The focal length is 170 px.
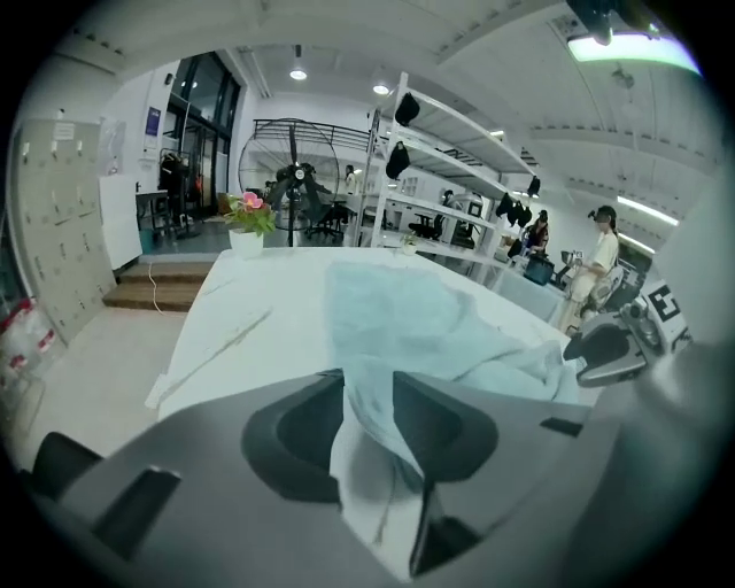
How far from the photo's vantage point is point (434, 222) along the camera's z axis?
2.839 metres

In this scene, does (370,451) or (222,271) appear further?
(222,271)

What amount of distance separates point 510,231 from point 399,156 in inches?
71.45

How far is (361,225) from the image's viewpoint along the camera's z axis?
180.4 cm

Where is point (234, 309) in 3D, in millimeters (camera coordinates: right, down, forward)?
(-190, 28, 215)

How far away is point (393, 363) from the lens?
7.34 inches

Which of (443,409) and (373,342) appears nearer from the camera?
(443,409)

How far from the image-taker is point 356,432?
11.5 cm

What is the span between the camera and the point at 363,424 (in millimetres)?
121

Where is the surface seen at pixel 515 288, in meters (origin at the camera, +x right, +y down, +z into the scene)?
(1.339, -0.014, 1.287)

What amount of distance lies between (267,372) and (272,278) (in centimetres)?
21.9

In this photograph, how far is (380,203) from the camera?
1.200m

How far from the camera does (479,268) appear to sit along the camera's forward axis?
249.1 cm

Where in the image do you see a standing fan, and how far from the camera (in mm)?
(291,183), 1020 mm

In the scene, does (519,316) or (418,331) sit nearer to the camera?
(418,331)

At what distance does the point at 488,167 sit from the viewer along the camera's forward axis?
179.0cm

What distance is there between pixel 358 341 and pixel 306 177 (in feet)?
4.111

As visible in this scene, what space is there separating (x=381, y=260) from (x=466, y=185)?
2085 mm
